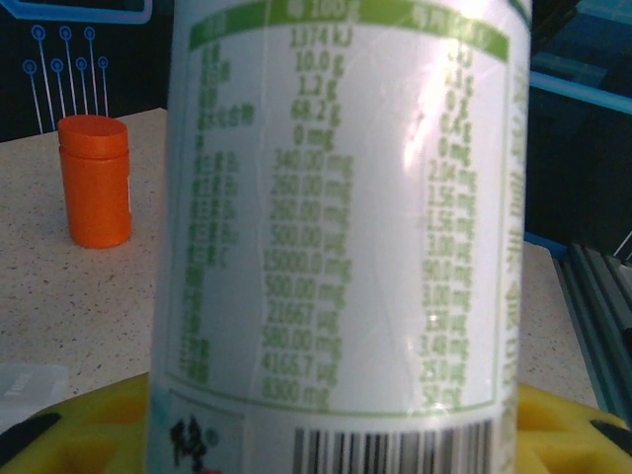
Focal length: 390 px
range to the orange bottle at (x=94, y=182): 32 cm
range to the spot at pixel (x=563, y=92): 53 cm
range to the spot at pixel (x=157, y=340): 5 cm
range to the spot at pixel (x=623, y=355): 40 cm
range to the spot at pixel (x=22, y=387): 22 cm
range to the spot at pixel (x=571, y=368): 35 cm
